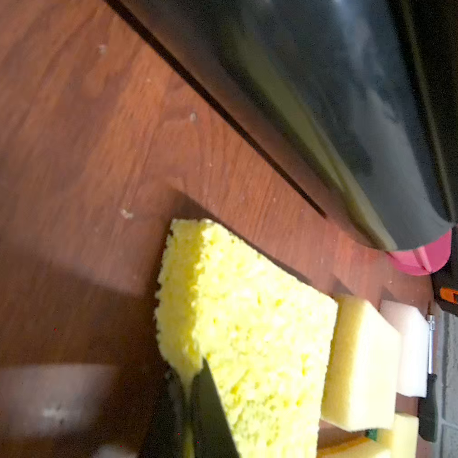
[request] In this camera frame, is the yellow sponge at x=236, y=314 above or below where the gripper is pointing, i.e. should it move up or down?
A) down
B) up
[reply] B) up
